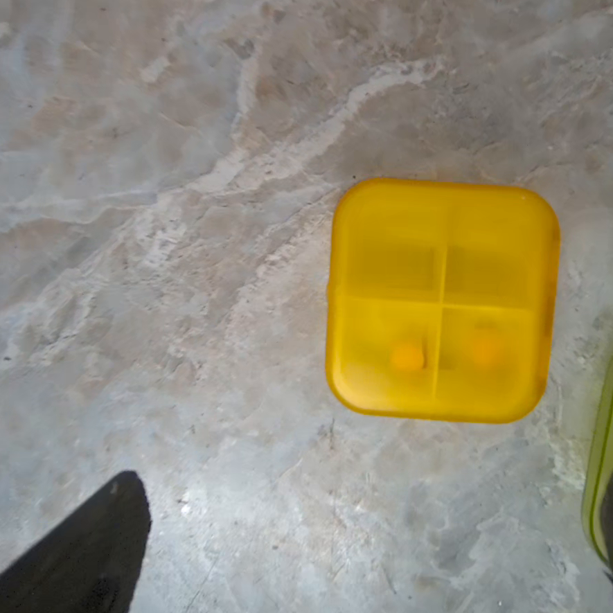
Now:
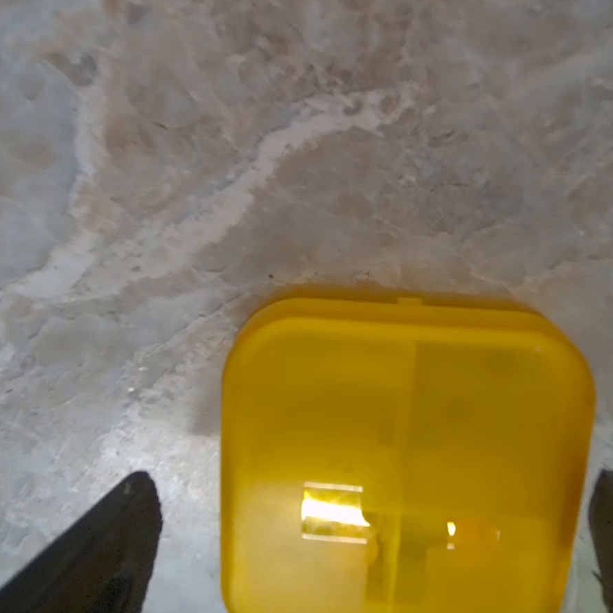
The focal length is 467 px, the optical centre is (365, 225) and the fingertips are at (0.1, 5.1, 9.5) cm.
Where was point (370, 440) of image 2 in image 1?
[421, 267]
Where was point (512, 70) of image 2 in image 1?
[502, 47]
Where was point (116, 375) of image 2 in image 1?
[250, 245]
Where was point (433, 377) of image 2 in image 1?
[460, 222]
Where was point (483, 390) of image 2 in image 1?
[491, 228]
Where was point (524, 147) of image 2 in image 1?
[512, 94]
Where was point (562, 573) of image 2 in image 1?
[546, 356]
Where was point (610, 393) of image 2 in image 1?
[576, 257]
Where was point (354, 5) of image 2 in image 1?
[408, 10]
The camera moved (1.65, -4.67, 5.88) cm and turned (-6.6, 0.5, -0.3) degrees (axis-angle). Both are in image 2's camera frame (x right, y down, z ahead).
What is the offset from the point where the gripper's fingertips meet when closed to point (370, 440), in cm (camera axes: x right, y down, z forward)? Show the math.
Match in image 1: (421, 267)
Lens distortion: small
Corrected for the turn = (421, 267) rotated by (6.6, -0.5, 0.3) degrees = (417, 213)
Shift in y = 213 − 440 = -227 px
Pixels from centre = 213 − 225 = -12 px
Depth = (focal length × move down − pixels from centre × move ahead) / shift = (467 × (-4.67) − (-12) × 5.88) / (-227) = (-2180.89 − (-70.56)) / (-227) = -2110.33 / (-227) = 9.3 cm
Right of the camera ≈ 0.1 cm
Down from the camera ≈ 4.0 cm
Offset = (right, down, depth) − fingertips = (0.1, 4.0, 9.3) − (0.1, 5.1, 9.5) = (0.0, -1.1, -0.2) cm
Would the fingertips close on that exact spot? maybe
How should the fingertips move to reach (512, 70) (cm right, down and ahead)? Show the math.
Match in image 1: (502, 47)
Lens distortion: small, but non-square pixels can throw off triangulation
Depth ≈ 10.1 cm
Right of the camera ≈ 3.2 cm
Down from the camera ≈ -3.1 cm
Offset = (right, down, depth) − fingertips = (3.2, -3.1, 10.1) − (0.1, 5.1, 9.5) = (3.1, -8.2, 0.6) cm
Would the fingertips close on that exact spot? no
